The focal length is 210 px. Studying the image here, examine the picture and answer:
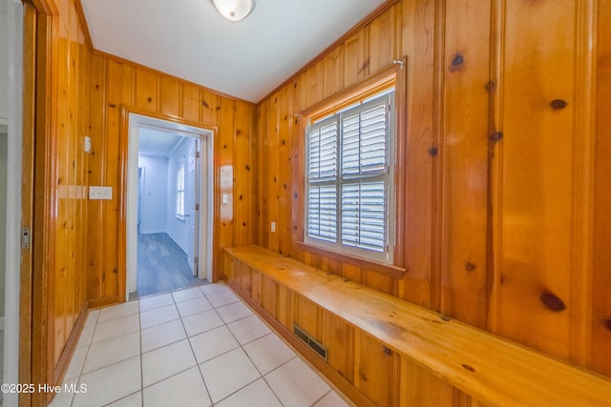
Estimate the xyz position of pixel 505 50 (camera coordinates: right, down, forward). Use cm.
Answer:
(94, -72, 100)

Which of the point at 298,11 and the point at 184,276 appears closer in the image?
the point at 298,11

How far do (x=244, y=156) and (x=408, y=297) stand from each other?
8.42ft

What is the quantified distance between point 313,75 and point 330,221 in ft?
4.72

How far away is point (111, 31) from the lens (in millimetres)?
1807

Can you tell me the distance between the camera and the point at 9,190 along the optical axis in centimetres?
102

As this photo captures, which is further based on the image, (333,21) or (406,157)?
(333,21)

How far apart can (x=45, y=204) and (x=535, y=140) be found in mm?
2343

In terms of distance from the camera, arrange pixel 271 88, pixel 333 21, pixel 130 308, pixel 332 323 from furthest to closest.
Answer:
pixel 271 88 > pixel 130 308 > pixel 333 21 > pixel 332 323

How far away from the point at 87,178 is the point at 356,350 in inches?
107

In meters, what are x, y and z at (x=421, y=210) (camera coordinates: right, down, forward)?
(0.69, 0.04, 1.27)

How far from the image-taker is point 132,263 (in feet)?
7.89

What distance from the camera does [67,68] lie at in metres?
1.36

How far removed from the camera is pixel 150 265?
357 cm

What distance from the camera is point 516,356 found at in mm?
885

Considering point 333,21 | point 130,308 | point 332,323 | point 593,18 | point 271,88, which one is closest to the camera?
point 593,18

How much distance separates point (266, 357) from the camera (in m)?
1.54

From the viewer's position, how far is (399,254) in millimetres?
1354

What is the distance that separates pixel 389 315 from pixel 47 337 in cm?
181

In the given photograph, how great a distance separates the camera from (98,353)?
1.52 m

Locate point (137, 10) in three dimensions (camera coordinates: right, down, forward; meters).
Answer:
(-1.24, -1.43, 1.58)

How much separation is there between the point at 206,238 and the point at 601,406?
318 cm

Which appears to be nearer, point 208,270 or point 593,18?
point 593,18
